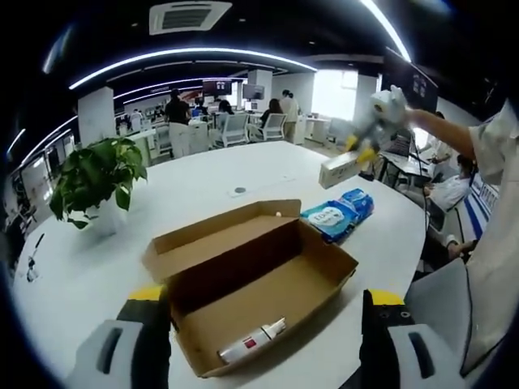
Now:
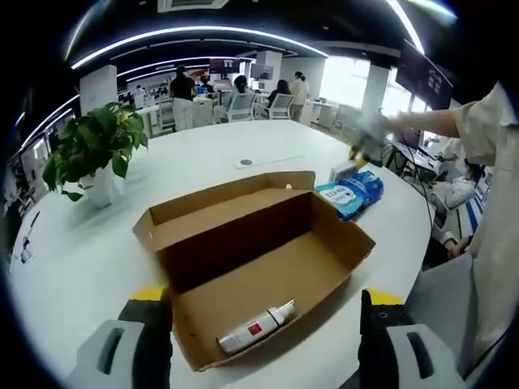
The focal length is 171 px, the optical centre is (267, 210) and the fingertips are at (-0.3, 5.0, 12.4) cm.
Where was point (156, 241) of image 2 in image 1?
[162, 270]
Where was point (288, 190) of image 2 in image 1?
[278, 217]
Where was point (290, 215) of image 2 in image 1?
[280, 242]
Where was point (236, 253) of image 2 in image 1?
[233, 278]
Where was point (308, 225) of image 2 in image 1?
[297, 250]
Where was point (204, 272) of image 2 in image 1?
[206, 296]
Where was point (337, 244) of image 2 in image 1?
[324, 265]
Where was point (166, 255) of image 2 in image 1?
[171, 282]
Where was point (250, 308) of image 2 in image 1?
[247, 325]
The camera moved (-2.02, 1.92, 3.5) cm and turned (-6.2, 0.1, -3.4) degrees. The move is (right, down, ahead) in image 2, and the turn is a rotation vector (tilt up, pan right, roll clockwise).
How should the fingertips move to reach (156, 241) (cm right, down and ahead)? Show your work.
Same point in image 1: (162, 270)
Lens distortion: too large to triangulate
Depth by eye: about 20.8 cm
Right of the camera: about -16.1 cm
Down from the camera: about 4.5 cm
From the fingertips = (right, down, depth) - fingertips = (-16.1, 4.5, 20.8) - (-0.3, 5.0, 12.4) = (-15.8, -0.5, 8.4) cm
Would the fingertips close on that exact spot? no
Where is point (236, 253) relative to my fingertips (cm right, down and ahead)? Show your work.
Same point in image 1: (233, 278)
Lens distortion: small
Corrected for the turn = (233, 278) rotated by (6.2, -0.1, 3.4) degrees = (231, 255)
Shift in x = 231 - 236 = -5 px, too small to triangulate
Depth by eye: about 27.5 cm
Right of the camera: about -5.2 cm
Down from the camera: about 7.0 cm
From the fingertips = (right, down, depth) - fingertips = (-5.2, 7.0, 27.5) - (-0.3, 5.0, 12.4) = (-4.9, 2.0, 15.1) cm
Would the fingertips close on that exact spot? no
